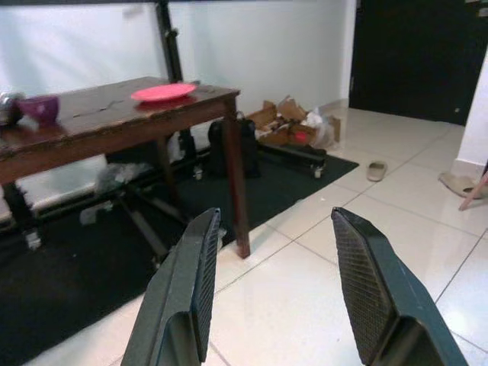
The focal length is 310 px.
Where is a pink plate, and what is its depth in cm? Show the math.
Location: (168, 91)
Opposite edges: (131, 97), (196, 88)
Span in pixels = √((196 - 131)² + (97 - 88)²) = 66 px
Actual span ≈ 19.2 cm
Depth = focal length × actual span / span in pixels = 310 × 19.2 / 66 = 90.2 cm
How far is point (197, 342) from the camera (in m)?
0.072
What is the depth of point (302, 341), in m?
0.870
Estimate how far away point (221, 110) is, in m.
0.923
